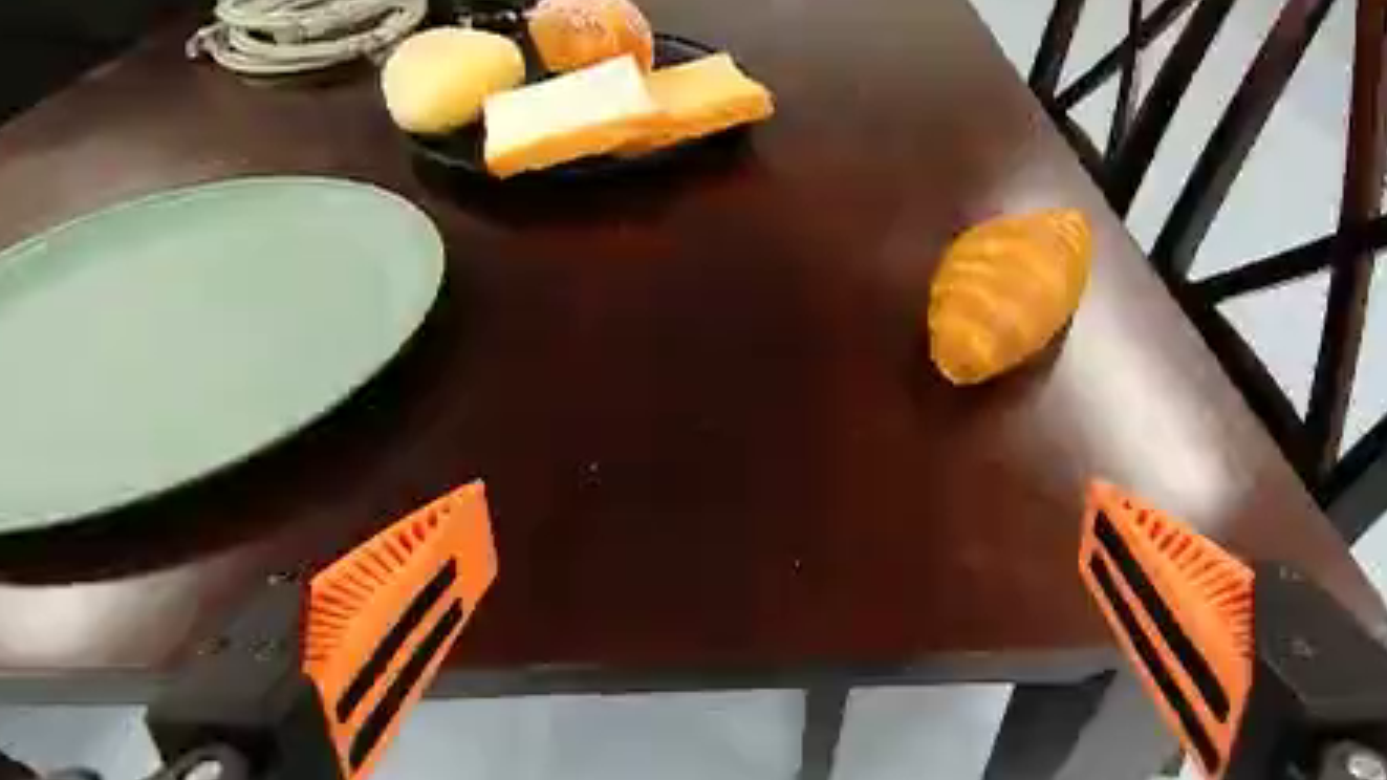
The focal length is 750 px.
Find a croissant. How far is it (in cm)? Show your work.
Position in the image: (1008, 297)
Endpoints: (929, 297), (1080, 297)
Apparent size = 1080 - 929 = 151 px
True size ≈ 7.2 cm
Depth = focal length * true size / apparent size = 750 * 7.2 / 151 = 35.8 cm
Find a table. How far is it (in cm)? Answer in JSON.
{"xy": [756, 401], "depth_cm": 33.4}
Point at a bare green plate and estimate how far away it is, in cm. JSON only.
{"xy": [155, 344], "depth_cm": 34.8}
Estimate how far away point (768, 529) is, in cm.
28.2
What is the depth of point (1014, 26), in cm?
295.0
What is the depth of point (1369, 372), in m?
1.417
